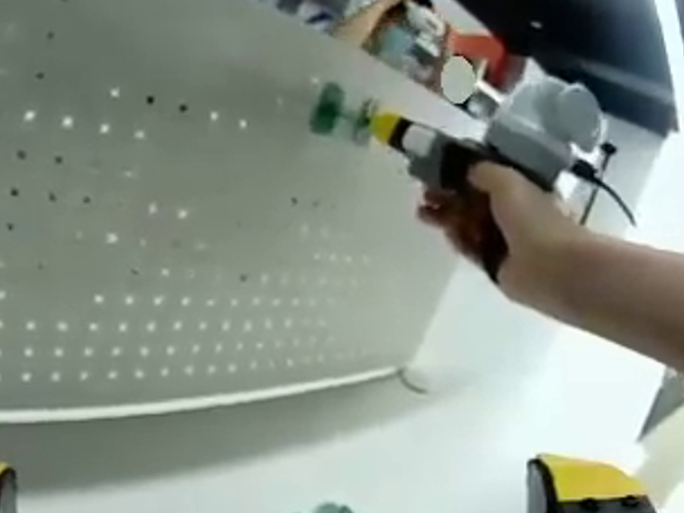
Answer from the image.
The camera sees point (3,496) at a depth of seventy-eight millimetres.
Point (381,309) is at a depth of five hundred ninety-two millimetres.
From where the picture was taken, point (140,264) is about three hundred thirty-eight millimetres away.
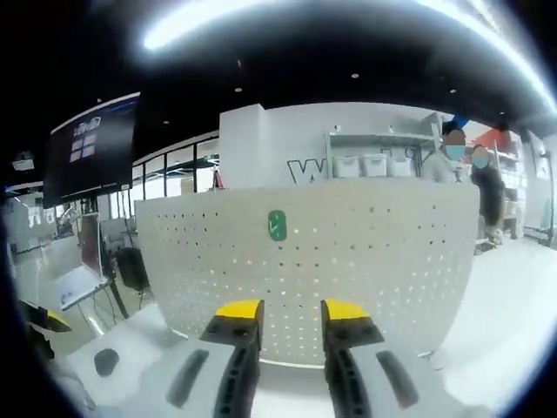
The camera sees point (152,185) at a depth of four thousand seventy-five millimetres.
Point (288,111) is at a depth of two thousand six hundred fifty-three millimetres.
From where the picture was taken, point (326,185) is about two hundred thirty-nine millimetres away.
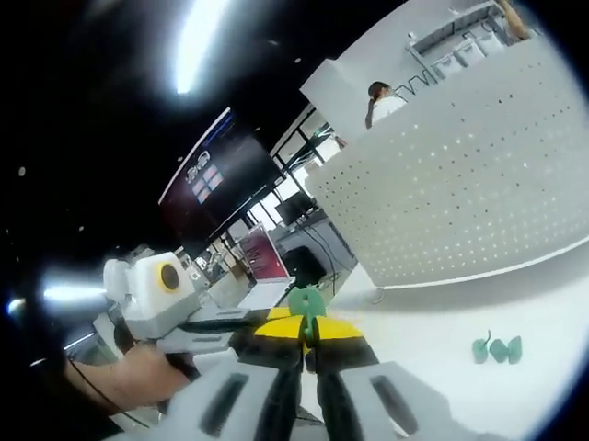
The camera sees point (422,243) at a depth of three hundred forty-six millimetres.
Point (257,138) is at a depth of five hundred eighty-three millimetres.
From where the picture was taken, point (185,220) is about seven hundred forty millimetres away.
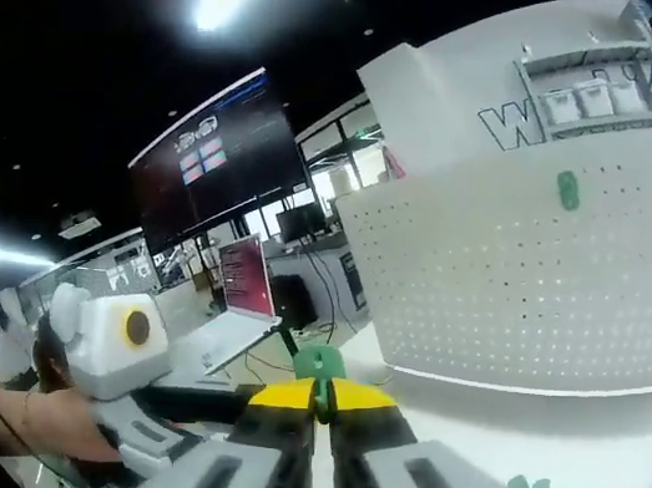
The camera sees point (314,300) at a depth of two thousand seven hundred thirty-five millimetres.
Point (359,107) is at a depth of three thousand six hundred sixty-three millimetres.
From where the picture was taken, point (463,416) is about three hundred ten millimetres away.
